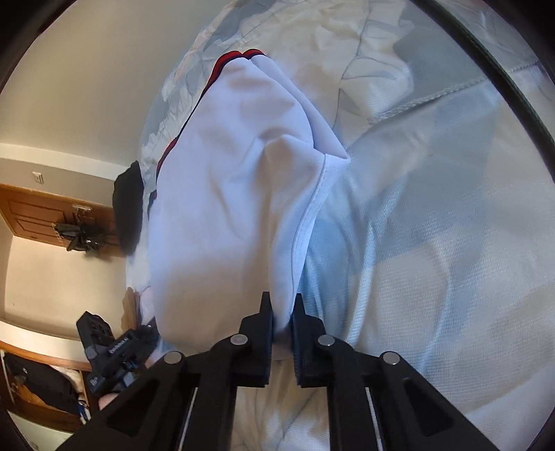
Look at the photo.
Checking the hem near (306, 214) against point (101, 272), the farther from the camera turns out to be point (101, 272).
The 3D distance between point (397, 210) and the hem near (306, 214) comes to 0.046 m.
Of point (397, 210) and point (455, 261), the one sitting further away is point (397, 210).
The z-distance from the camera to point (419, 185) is 0.082 m.
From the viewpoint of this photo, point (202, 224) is 0.170 m away.
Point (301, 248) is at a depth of 0.106 m.
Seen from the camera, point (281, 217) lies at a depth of 0.108 m.
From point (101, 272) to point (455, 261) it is 2.262 m.
